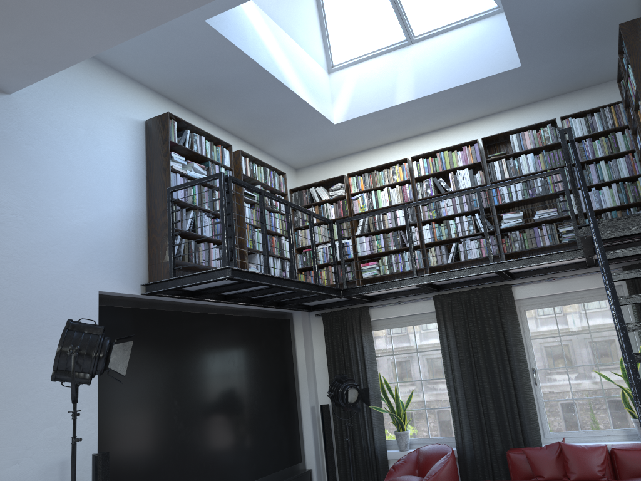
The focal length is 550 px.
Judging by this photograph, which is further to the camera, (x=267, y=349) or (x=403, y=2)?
(x=267, y=349)

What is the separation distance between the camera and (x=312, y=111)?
6.43 metres

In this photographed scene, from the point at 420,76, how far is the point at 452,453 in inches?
165

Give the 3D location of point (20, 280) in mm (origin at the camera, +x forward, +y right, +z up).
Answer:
(3892, -2102, -435)

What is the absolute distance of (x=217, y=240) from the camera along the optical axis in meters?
5.58

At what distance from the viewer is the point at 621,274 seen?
3754 millimetres

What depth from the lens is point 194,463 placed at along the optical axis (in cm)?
521

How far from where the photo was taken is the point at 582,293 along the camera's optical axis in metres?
6.28

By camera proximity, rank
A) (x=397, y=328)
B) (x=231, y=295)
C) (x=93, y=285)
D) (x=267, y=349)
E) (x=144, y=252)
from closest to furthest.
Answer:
1. (x=93, y=285)
2. (x=144, y=252)
3. (x=231, y=295)
4. (x=267, y=349)
5. (x=397, y=328)

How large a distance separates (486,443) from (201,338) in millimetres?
3362

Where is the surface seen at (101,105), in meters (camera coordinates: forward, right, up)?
(4.94, -1.95, 1.00)

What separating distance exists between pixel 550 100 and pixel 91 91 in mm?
5163

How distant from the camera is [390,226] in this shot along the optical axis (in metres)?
7.09

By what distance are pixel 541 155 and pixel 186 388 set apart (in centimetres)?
462

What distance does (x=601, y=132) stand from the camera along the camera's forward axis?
6.15 metres

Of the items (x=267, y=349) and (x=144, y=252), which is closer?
(x=144, y=252)

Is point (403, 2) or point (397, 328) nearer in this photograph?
point (403, 2)

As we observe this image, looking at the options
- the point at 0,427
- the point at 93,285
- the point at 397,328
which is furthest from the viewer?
the point at 397,328

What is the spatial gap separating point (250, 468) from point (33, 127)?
4.04m

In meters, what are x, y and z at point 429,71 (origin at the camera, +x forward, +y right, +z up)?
(6.39, 1.25, 1.69)

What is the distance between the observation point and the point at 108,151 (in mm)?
4902

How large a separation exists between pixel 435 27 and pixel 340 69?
1.25 m

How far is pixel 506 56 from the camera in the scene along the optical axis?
601 cm
